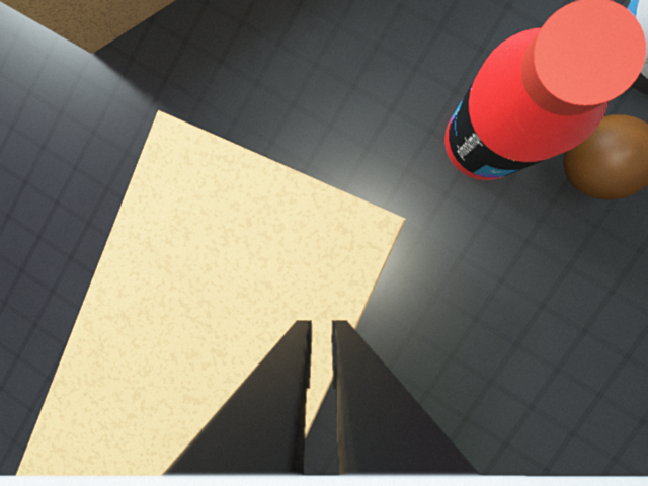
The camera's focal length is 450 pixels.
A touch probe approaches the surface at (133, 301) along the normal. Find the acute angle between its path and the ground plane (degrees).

90

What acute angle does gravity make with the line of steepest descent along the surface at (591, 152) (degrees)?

43

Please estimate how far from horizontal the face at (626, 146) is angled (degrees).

10

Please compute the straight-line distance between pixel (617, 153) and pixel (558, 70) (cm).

10.7

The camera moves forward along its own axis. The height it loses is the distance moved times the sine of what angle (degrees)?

82

